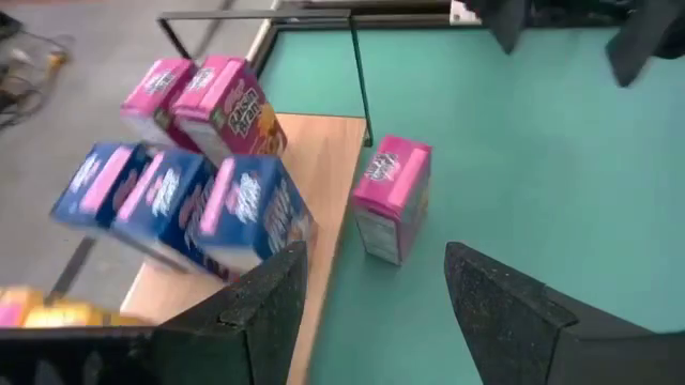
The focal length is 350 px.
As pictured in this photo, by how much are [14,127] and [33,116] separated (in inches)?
4.75

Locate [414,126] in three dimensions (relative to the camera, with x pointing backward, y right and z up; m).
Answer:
(-0.434, 0.087, 0.087)

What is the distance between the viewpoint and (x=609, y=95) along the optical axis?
407 mm

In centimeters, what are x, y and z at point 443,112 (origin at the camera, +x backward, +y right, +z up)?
(-43.7, 12.4, 10.5)

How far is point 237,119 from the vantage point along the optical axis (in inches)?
11.95

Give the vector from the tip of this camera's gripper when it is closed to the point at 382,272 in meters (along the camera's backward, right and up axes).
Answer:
(-0.246, 0.028, -0.059)

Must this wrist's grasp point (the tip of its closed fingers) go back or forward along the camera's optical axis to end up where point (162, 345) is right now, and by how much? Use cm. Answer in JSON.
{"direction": "back", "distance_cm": 7.3}

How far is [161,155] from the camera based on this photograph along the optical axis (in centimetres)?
25.4

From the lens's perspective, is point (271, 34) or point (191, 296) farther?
point (271, 34)

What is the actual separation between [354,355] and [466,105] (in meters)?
0.32

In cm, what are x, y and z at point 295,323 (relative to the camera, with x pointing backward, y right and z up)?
(-9.1, -1.3, -3.4)

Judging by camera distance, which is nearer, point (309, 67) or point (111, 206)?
point (111, 206)

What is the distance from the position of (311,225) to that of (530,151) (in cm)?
26.3

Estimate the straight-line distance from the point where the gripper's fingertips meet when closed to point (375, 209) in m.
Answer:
0.15

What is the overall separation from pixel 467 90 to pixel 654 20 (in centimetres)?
25.1

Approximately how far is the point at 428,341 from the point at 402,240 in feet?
0.33

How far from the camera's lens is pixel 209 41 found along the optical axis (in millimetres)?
2075

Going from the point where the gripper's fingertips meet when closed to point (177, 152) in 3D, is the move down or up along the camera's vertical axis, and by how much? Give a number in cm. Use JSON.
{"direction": "up", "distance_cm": 5.1}

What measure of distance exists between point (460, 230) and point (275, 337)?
319 mm

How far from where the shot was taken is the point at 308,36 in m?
0.55

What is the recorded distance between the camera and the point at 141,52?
2.18 m

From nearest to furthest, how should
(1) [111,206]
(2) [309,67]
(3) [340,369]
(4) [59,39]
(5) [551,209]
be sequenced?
1. (1) [111,206]
2. (3) [340,369]
3. (5) [551,209]
4. (2) [309,67]
5. (4) [59,39]

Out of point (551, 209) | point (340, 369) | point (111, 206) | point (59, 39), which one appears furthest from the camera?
point (59, 39)

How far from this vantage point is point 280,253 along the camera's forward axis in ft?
0.31

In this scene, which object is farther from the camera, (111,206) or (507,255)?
(507,255)

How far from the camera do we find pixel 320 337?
1.104 ft

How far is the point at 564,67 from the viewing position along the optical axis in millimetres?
438
